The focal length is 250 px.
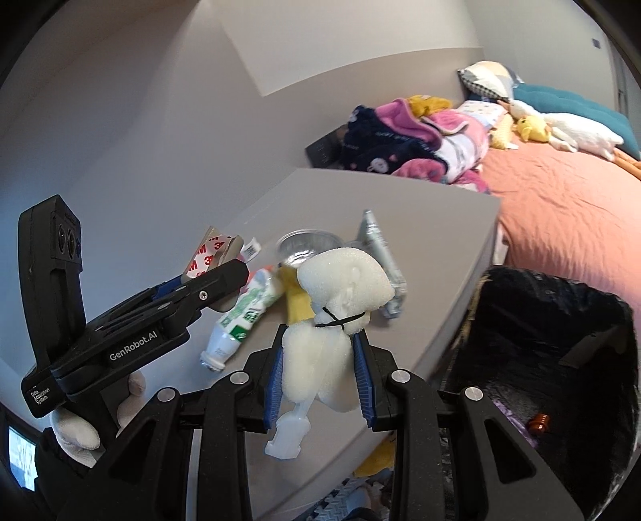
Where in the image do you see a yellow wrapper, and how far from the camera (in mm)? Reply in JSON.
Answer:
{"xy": [296, 304], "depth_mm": 269}

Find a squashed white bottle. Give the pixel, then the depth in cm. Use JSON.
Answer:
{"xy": [240, 316], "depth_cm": 26.4}

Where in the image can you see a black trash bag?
(561,344)

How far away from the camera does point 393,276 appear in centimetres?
24.3

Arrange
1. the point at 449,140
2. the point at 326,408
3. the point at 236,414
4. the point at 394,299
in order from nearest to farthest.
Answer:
1. the point at 236,414
2. the point at 326,408
3. the point at 394,299
4. the point at 449,140

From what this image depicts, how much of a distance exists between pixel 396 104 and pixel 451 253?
0.457 metres

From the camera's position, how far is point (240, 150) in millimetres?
497

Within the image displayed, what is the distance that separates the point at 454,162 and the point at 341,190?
0.402m

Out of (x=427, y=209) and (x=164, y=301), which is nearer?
(x=164, y=301)

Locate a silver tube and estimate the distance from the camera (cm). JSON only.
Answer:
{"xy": [381, 249], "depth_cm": 26.8}

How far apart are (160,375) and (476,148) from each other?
1.048 meters

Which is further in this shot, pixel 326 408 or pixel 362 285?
pixel 326 408

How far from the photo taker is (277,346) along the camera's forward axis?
0.325ft

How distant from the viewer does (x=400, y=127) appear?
1.675 feet

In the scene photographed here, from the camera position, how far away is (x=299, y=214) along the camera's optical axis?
17.50 inches

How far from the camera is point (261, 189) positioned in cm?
57.2

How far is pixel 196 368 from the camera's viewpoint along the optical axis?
0.956 ft

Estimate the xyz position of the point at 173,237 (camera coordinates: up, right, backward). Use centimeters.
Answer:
(7.0, -32.4, -46.9)

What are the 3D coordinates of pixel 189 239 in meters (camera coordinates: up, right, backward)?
(0.070, -0.297, -0.496)

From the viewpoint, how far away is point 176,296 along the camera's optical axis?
114mm

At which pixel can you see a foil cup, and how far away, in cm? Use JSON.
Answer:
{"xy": [304, 244], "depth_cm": 31.9}

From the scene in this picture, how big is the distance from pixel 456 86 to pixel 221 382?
5.768 feet
